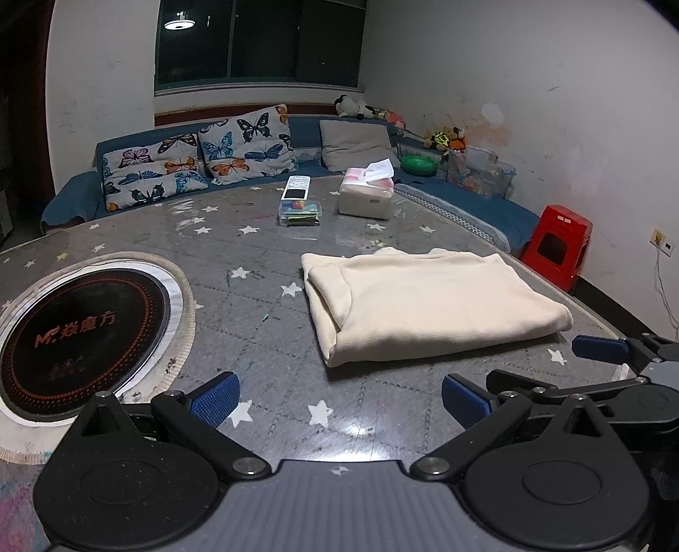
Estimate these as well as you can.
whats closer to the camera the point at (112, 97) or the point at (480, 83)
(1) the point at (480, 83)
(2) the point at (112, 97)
2
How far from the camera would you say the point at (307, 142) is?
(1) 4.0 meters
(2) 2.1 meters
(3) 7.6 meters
2
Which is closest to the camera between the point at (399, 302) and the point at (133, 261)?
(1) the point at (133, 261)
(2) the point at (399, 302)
2
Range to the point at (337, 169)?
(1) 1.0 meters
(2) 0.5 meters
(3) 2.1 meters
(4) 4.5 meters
3
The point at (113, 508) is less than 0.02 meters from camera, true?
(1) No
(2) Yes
1
